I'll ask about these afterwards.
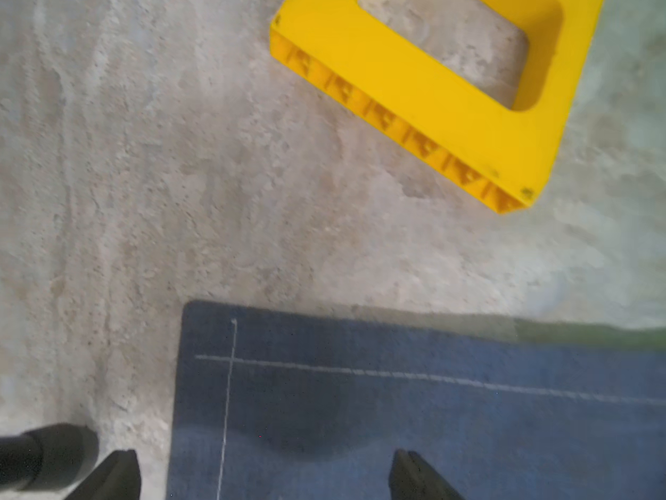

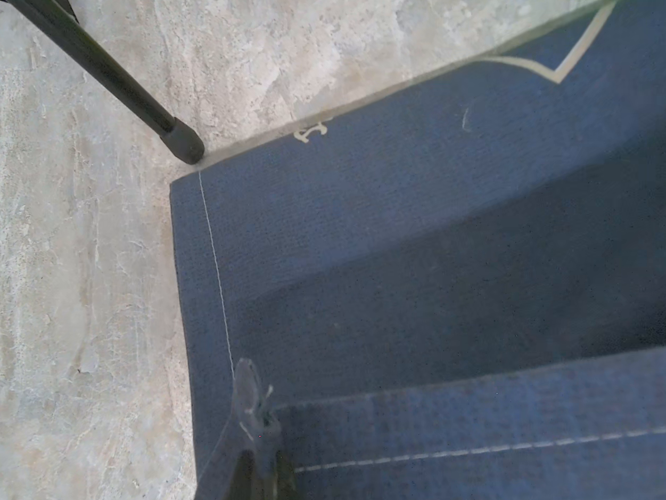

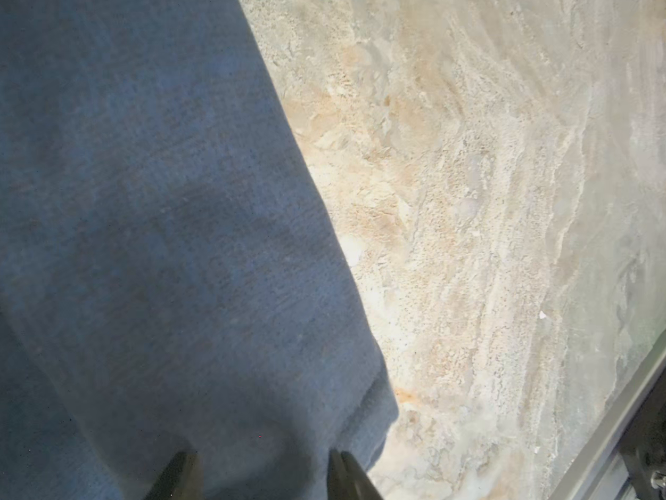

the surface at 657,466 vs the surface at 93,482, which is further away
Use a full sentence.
In this photo, of the surface at 657,466 and the surface at 93,482, the more distant one is the surface at 657,466.
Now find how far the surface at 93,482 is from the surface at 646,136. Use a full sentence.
As the crow flies, the surface at 646,136 to the surface at 93,482 is 437 millimeters.
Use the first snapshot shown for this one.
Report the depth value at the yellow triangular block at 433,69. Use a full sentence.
The distance from the camera to the yellow triangular block at 433,69 is 116 millimeters.
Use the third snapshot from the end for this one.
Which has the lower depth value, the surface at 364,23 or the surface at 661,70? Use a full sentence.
Comparing how far the surface at 364,23 and the surface at 661,70 are from the camera, the nearer is the surface at 364,23.
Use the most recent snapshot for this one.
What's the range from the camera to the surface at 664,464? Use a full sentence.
The surface at 664,464 has a depth from the camera of 330 millimeters.
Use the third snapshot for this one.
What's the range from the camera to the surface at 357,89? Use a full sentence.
The photo places the surface at 357,89 at a depth of 182 millimeters.
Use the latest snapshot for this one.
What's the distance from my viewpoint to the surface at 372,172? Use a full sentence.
The photo places the surface at 372,172 at a depth of 187 millimeters.
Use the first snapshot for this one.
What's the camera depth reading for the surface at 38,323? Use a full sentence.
Looking through the camera, the surface at 38,323 is about 104 millimeters away.
